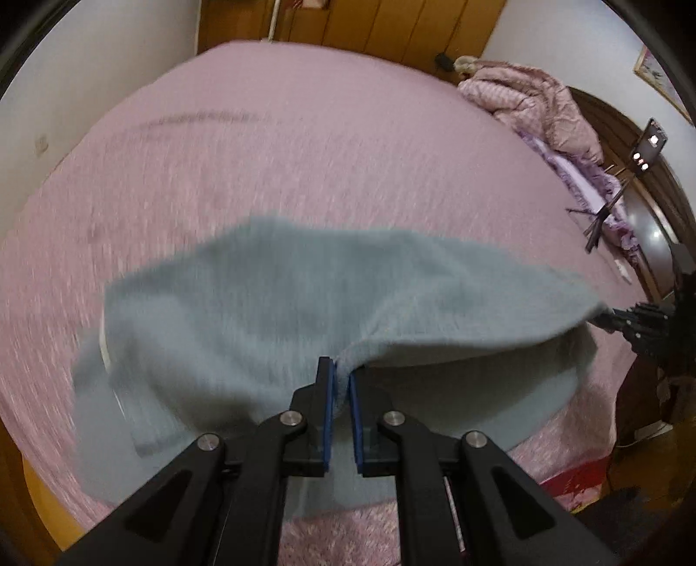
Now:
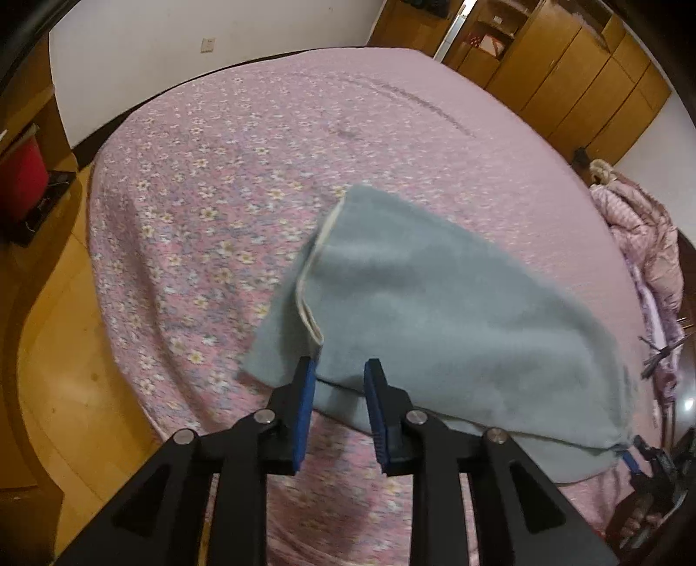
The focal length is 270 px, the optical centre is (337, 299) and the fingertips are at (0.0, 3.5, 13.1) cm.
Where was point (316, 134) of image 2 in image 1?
[69, 255]
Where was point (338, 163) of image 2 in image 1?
[83, 282]
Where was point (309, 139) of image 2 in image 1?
[64, 267]
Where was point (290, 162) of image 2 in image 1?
[54, 307]
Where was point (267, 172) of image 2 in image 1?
[44, 330]
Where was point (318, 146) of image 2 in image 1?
[70, 272]
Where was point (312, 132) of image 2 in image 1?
[67, 254]
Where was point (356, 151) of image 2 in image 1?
[98, 253]
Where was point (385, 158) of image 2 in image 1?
[123, 241]
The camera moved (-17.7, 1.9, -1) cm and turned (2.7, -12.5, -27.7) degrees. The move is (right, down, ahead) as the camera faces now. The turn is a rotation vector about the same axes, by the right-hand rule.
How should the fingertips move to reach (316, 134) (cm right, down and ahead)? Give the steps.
In image 1: (69, 255)
Lens distortion: too large to triangulate
Depth ≈ 25.4 cm
Right of the camera ≈ -2.3 cm
Down from the camera ≈ -18.0 cm
From the fingertips = (right, down, depth) − fingertips = (-2.3, -18.0, 25.4) − (0.0, 3.5, 13.1) = (-2.3, -21.5, 12.3) cm
Between the fingers? no
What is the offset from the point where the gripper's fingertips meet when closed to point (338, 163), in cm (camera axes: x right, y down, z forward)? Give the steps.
In image 1: (83, 282)
Lens distortion: too large to triangulate
Depth ≈ 23.8 cm
Right of the camera ≈ 0.1 cm
Down from the camera ≈ -13.2 cm
From the fingertips = (right, down, depth) − fingertips = (0.1, -13.2, 23.8) − (0.0, 3.5, 13.1) = (0.1, -16.7, 10.7) cm
Between the fingers? no
